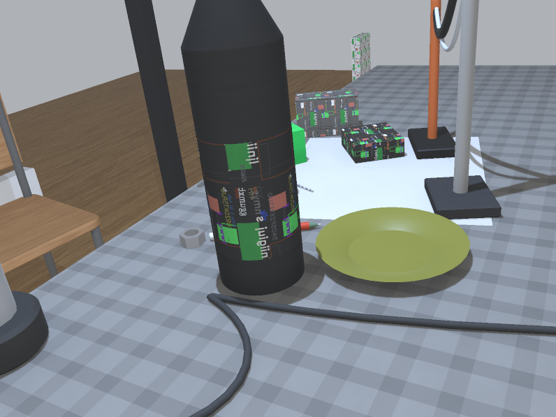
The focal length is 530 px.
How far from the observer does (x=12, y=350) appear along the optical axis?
44.1 centimetres

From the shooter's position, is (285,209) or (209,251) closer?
(285,209)

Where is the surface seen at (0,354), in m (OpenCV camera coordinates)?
(-0.229, 0.120, 0.435)

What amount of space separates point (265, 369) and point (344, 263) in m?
0.150

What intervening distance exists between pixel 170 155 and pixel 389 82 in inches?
45.08

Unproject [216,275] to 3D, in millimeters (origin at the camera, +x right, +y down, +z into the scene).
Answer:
(-65, 70, 553)

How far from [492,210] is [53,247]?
1265mm

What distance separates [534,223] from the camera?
583 millimetres

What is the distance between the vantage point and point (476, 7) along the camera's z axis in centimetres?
54.5

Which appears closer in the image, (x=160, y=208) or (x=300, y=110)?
(x=160, y=208)

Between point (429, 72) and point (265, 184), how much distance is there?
1.413 feet

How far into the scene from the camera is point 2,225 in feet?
5.317

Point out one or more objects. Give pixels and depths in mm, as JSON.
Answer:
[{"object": "box", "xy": [372, 142], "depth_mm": 787}, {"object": "plate", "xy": [392, 244], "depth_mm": 564}, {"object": "nut", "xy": [192, 237], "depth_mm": 606}]

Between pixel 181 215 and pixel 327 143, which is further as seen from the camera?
pixel 327 143

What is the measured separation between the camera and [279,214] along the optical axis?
19.04 inches

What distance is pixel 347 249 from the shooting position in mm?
565

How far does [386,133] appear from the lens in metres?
0.819

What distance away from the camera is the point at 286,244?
1.639 feet
